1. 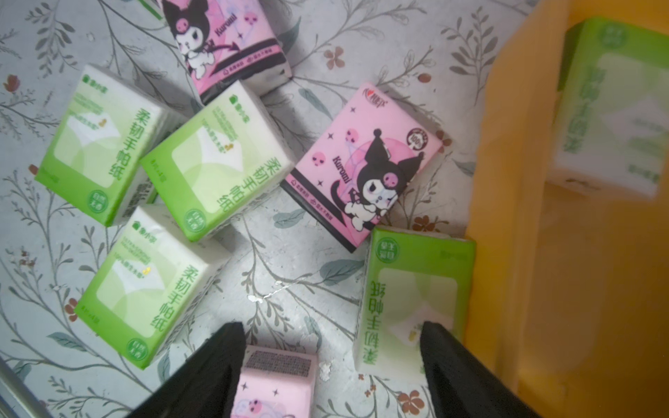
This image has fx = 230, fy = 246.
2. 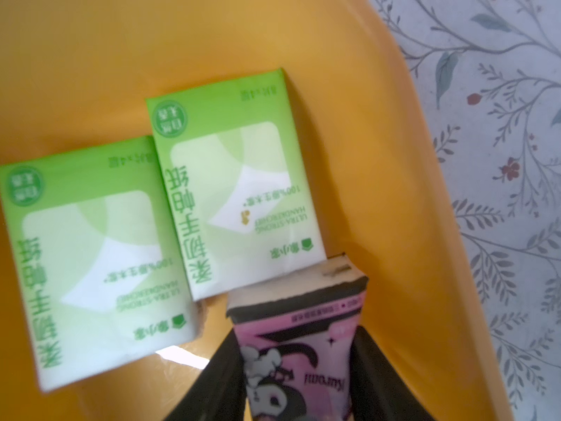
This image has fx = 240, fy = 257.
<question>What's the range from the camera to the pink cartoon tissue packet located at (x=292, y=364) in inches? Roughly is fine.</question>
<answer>3 in</answer>
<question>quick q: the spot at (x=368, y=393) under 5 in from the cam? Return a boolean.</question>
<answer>true</answer>
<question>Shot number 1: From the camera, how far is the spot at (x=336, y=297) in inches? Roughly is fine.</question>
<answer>6 in</answer>
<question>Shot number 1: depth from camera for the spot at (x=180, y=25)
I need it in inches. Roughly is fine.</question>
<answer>5 in</answer>
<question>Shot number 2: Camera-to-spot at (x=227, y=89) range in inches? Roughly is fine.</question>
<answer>4 in</answer>
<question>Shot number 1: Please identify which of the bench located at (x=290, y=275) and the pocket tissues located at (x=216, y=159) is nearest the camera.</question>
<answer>the pocket tissues</answer>
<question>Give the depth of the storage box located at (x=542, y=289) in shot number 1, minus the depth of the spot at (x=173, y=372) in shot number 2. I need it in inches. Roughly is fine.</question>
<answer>1 in</answer>
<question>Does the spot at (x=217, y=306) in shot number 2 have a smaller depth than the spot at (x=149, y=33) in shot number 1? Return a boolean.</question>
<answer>true</answer>
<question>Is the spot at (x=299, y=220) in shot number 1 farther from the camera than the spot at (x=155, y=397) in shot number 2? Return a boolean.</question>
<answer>true</answer>
